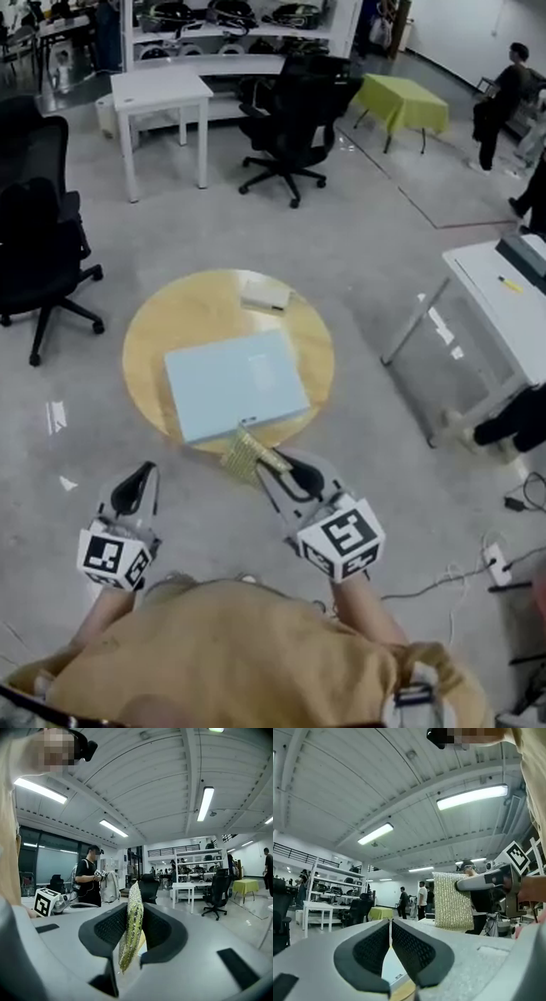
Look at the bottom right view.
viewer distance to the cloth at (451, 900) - 19.0 centimeters.
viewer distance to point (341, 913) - 279.5 centimeters.
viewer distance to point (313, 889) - 202.0 centimeters.
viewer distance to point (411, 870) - 569.2 centimeters.
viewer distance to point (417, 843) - 357.9 centimeters.
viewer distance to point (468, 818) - 238.4 centimeters.
